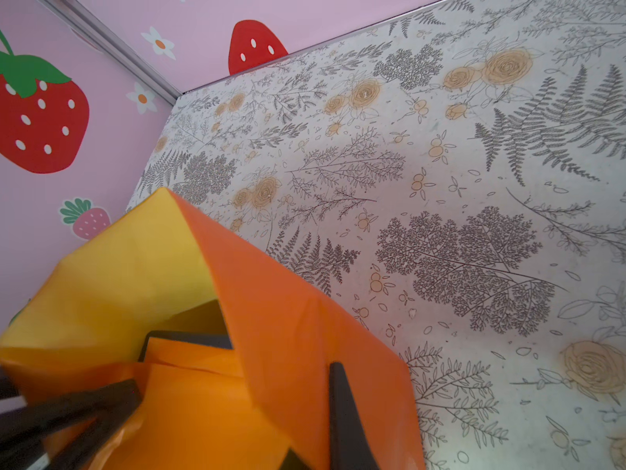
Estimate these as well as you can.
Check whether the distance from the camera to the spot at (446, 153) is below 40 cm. Yes.
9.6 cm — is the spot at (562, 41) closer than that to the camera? No.
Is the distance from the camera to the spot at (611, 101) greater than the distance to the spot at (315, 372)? Yes.
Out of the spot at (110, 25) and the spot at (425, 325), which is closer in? The spot at (425, 325).
